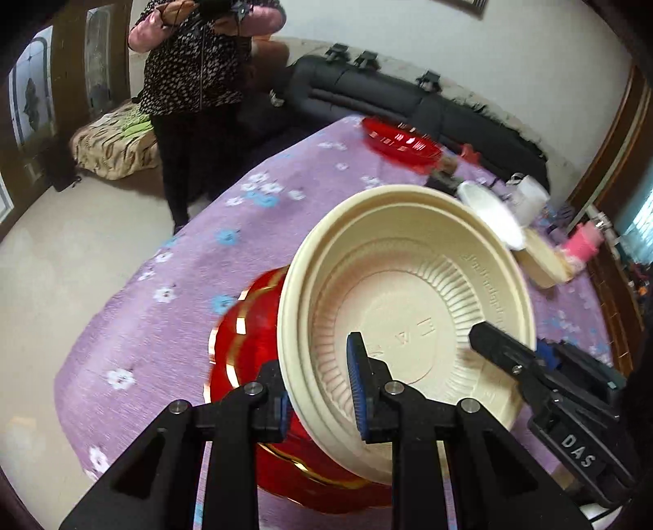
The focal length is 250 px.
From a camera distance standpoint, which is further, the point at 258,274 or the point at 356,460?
the point at 258,274

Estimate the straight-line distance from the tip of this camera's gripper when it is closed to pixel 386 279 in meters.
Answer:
0.049

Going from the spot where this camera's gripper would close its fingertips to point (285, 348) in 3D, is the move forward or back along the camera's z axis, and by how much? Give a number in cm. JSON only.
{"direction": "back", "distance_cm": 5.0}

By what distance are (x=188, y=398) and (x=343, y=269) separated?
0.503 feet

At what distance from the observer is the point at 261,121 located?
1103 mm

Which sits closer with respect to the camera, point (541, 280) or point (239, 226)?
point (239, 226)

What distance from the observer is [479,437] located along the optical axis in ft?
0.166

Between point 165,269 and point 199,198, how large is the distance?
1304 millimetres

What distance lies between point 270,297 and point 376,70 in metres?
1.687

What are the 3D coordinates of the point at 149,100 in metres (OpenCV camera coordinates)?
(-0.582, -0.575, 0.520)

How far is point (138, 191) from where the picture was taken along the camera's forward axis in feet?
4.246

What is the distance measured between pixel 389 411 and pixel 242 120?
1.324 meters

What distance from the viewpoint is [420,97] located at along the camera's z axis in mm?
1095

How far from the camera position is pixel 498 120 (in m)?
1.114

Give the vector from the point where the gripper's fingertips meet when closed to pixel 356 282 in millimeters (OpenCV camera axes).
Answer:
(16, -30, 4)

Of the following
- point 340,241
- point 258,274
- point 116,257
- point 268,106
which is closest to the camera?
point 340,241

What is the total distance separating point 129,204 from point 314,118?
4.249ft

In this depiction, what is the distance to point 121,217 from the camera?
1149 millimetres

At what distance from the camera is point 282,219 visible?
294 mm

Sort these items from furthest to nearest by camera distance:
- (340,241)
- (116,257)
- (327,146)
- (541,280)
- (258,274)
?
(116,257) > (327,146) > (541,280) > (258,274) > (340,241)

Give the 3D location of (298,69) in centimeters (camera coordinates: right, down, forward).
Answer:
(-17.0, -126.3, 116.3)

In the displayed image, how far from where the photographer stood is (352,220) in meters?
0.112

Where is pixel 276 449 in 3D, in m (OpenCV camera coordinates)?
(-0.025, 0.087, 0.102)

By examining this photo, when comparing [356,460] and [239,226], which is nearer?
[356,460]

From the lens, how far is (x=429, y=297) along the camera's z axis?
146 millimetres

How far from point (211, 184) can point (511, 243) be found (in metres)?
1.201

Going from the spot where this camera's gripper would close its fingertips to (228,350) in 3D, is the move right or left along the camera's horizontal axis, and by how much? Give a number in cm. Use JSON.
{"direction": "left", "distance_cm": 5.7}
